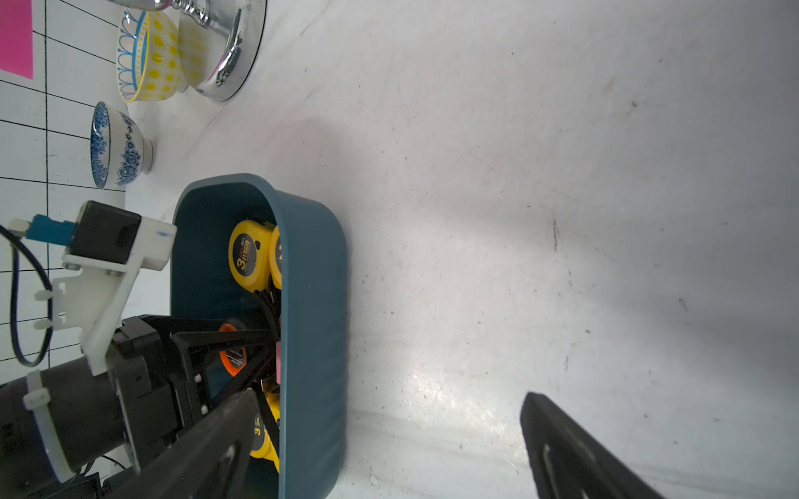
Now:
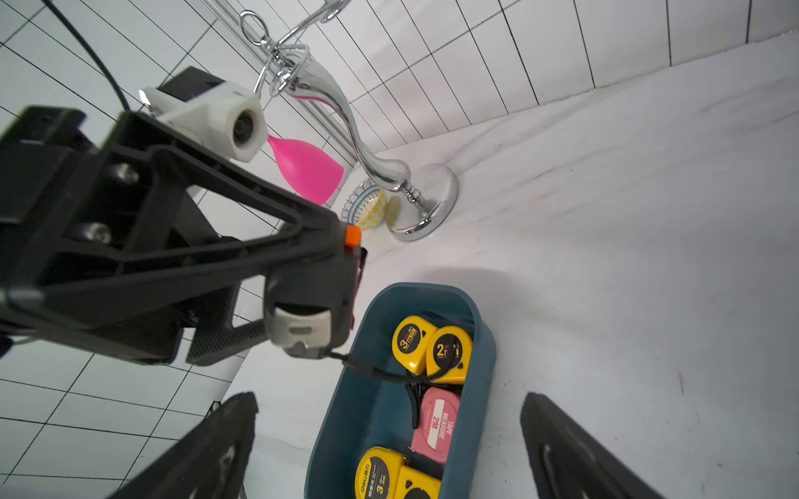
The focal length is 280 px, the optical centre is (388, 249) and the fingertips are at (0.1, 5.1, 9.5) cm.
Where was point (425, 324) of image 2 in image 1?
[257, 230]
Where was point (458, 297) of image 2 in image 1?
[256, 188]
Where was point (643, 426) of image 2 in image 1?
[509, 301]
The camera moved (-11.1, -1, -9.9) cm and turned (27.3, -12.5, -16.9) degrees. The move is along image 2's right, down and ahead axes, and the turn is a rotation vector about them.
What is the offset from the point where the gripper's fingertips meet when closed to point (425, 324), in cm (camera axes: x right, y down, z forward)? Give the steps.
Match in image 1: (257, 230)
Lens distortion: small
Without the rotation = (257, 230) rotated by (-27.3, 12.5, 16.9) degrees = (312, 335)
Parallax in x = 312 - 425 = -113 px
Pixels from centre = 312 - 388 = -76 px
Depth = (focal length · move right - pixels from centre · move ahead) / parallax = (280 · (-11.1) - (-76) · (-9.9)) / (-113) = (-3108 - 752.4) / (-113) = -3860.4 / (-113) = 34.2 cm
Right of the camera ≈ 4.5 cm
Down from the camera ≈ 8.5 cm
From the fingertips = (right, down, depth) - fingertips = (4.5, 8.5, 34.2) - (0.1, 5.1, 9.5) = (4.4, 3.4, 24.7) cm
Between the fingers? no
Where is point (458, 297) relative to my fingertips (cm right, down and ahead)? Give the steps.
Match in image 1: (256, 188)
Lens distortion: small
Without the rotation = (256, 188) rotated by (-27.3, 12.5, 16.9) degrees = (328, 297)
Parallax in x = 328 - 458 = -130 px
Pixels from centre = 328 - 388 = -60 px
Depth = (focal length · move right - pixels from centre · move ahead) / parallax = (280 · (-11.1) - (-60) · (-9.9)) / (-130) = (-3108 - 594) / (-130) = -3702 / (-130) = 28.5 cm
Right of the camera ≈ 7.1 cm
Down from the camera ≈ 4.5 cm
From the fingertips = (right, down, depth) - fingertips = (7.1, 4.5, 28.5) - (0.1, 5.1, 9.5) = (7.0, -0.6, 19.0) cm
Between the fingers? no
